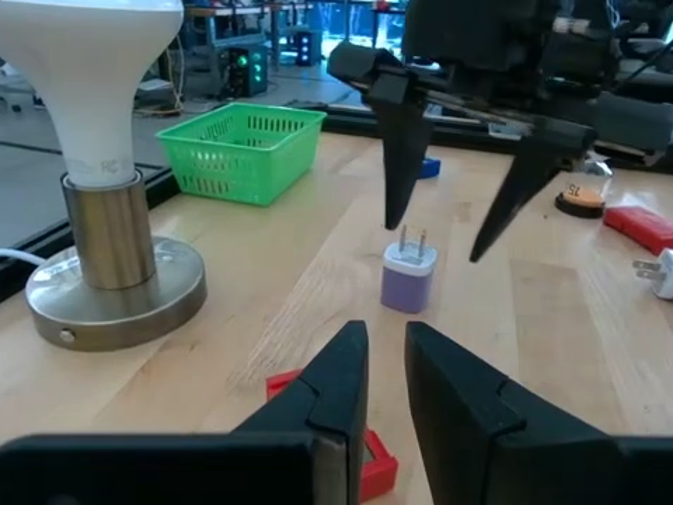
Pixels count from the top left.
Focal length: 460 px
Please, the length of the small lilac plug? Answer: 44 mm
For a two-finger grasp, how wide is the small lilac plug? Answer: 30 mm
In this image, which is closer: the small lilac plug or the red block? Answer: the red block
